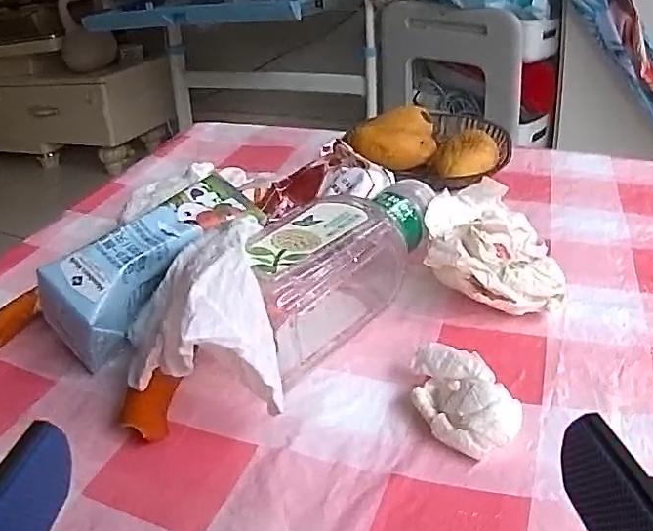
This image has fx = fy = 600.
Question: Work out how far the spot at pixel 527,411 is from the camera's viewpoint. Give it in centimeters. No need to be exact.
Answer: 25

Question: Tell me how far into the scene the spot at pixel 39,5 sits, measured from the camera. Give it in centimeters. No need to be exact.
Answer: 162

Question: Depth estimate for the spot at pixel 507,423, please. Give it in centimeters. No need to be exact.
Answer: 23

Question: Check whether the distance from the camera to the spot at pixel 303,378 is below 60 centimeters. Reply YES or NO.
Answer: YES.

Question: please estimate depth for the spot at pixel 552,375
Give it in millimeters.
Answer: 268

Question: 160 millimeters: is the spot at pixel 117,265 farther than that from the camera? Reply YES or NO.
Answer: YES.

